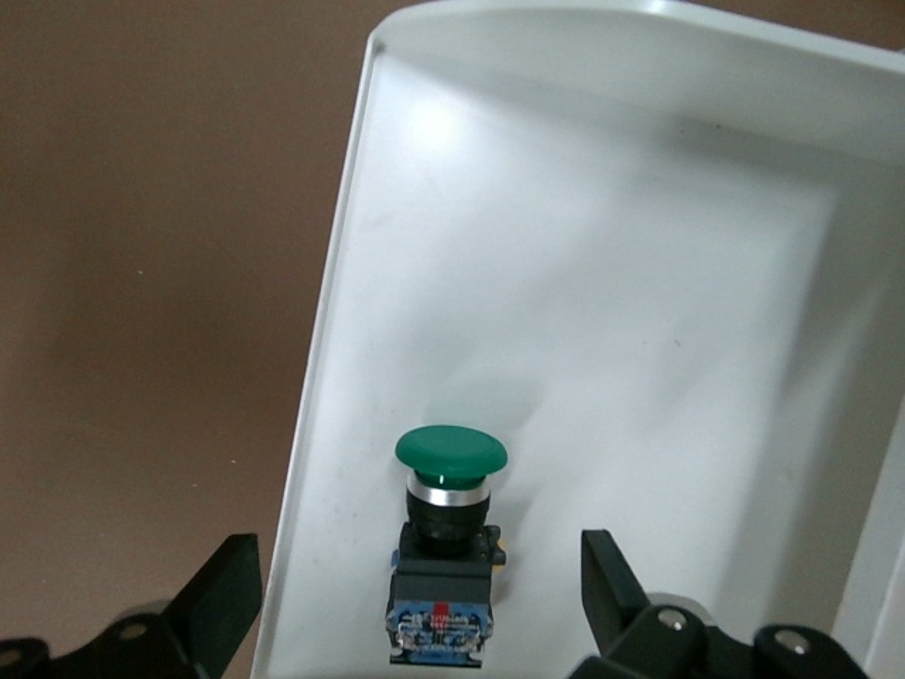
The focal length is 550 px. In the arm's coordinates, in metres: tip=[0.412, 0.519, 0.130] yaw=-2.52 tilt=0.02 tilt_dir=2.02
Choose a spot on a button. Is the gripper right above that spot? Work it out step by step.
Button: pixel (446, 545)
Spot straight below the gripper: (422, 517)
Error right in the picture ≈ 0.008 m
Error up in the picture ≈ -0.012 m
Picture right, in the arm's axes = (cos(yaw), sin(yaw)) = (cos(-2.52), sin(-2.52)) = (-0.813, -0.582)
Picture up, in the arm's axes = (-sin(yaw), cos(yaw)) = (0.582, -0.813)
Move = error right × picture right + error up × picture up = 0.008 × (-0.813, -0.582) + (-0.012) × (0.582, -0.813) = (-0.013, 0.005) m
Target = tip + move = (0.412, 0.519) + (-0.013, 0.005) = (0.399, 0.524) m
Distance to move = √((-0.013)² + 0.005²) = 0.014 m
Lined up (within 0.02 m)? 0.014 < 0.02, so yes
